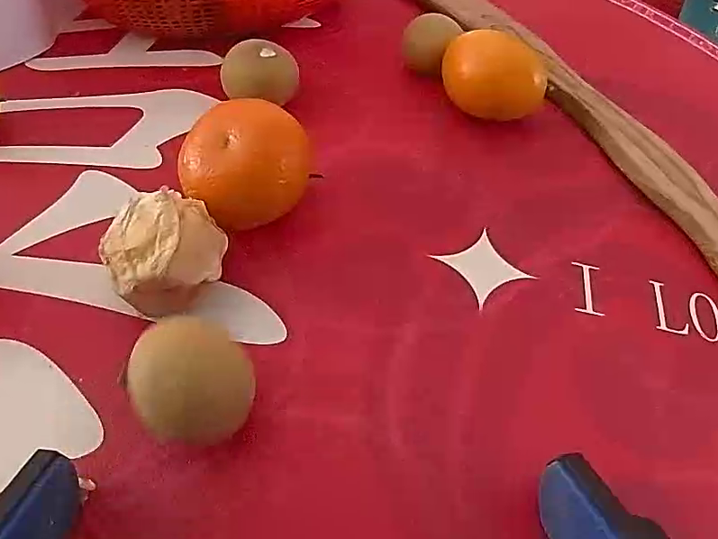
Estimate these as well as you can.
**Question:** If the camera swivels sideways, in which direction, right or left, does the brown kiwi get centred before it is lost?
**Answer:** left

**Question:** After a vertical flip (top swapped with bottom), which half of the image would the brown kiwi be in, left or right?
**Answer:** left

